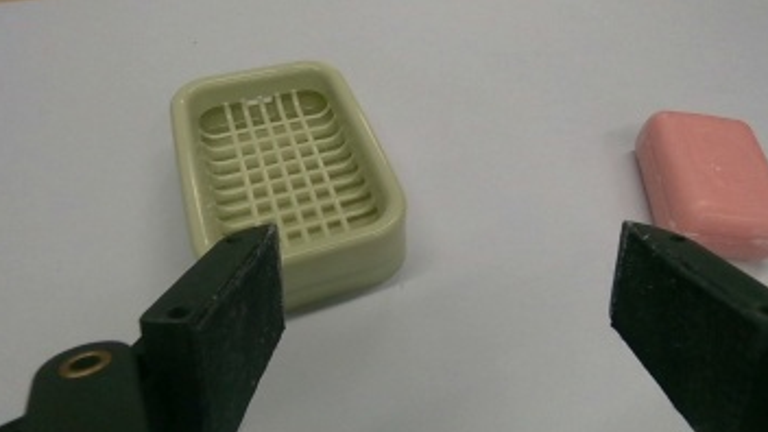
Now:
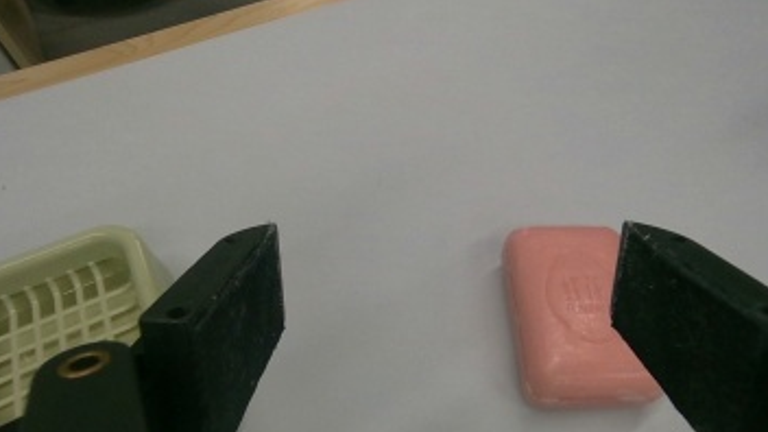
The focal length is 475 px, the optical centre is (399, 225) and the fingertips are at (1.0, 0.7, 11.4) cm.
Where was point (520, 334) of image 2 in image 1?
[662, 189]
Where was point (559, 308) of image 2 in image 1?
[702, 167]
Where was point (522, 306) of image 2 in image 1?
[666, 165]
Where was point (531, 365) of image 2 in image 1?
[676, 206]
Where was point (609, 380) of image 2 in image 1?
[747, 222]
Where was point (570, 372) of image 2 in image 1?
[713, 211]
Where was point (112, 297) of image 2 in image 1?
[310, 119]
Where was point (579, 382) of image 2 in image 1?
[720, 219]
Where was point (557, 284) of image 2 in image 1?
[698, 152]
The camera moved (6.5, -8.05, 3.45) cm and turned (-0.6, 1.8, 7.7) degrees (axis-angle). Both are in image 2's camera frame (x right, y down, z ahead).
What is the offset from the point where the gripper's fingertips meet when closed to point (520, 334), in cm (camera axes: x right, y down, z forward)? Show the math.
Same point in image 1: (662, 189)
Lens distortion: small
Without the rotation = (662, 189) rotated by (0.6, -1.8, -7.7) degrees = (636, 151)
Shift in y = 151 − 334 = -183 px
Pixels from centre = 151 − 225 = -74 px
Depth = (focal length × move down − pixels from centre × move ahead) / shift = (475 × (-8.05) − (-74) × 3.45) / (-183) = (-3823.75 − (-255.3)) / (-183) = -3568.45 / (-183) = 19.5 cm
Right of the camera = (x − centre x) × depth / focal length = (520 − 399) × 19.5 / 475 = 5.0 cm
Down from the camera = (y − centre y) × depth / focal length = (334 − 225) × 19.5 / 475 = 4.5 cm
From the fingertips = (right, down, depth) − fingertips = (5.0, 4.5, 19.5) − (1.0, 0.7, 11.4) = (4.0, 3.8, 8.1) cm
Would closing now pinch that exact spot? no
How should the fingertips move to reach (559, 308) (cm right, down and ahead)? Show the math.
Same point in image 1: (702, 167)
Lens distortion: small
Without the rotation = (702, 167) rotated by (0.6, -1.8, -7.7) degrees = (671, 125)
Shift in y = 125 − 308 = -183 px
Pixels from centre = 125 − 225 = -100 px
Depth = (focal length × move down − pixels from centre × move ahead) / shift = (475 × (-8.05) − (-100) × 3.45) / (-183) = (-3823.75 − (-345)) / (-183) = -3478.75 / (-183) = 19.0 cm
Right of the camera = (x − centre x) × depth / focal length = (559 − 399) × 19.0 / 475 = 6.4 cm
Down from the camera = (y − centre y) × depth / focal length = (308 − 225) × 19.0 / 475 = 3.3 cm
From the fingertips = (right, down, depth) − fingertips = (6.4, 3.3, 19.0) − (1.0, 0.7, 11.4) = (5.4, 2.6, 7.6) cm
Would closing now pinch that exact spot? no
